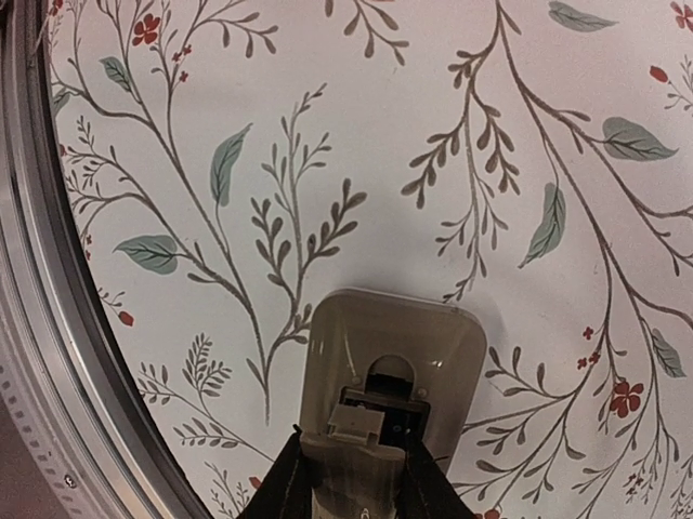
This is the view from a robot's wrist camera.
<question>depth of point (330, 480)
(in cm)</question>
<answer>7.8</answer>
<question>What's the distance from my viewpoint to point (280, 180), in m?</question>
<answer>0.113</answer>
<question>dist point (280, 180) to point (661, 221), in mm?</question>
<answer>127</answer>
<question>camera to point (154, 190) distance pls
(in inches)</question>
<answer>4.8</answer>
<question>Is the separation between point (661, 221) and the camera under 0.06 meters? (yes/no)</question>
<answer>No.</answer>
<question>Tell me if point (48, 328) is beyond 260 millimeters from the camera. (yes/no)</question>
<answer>No.</answer>
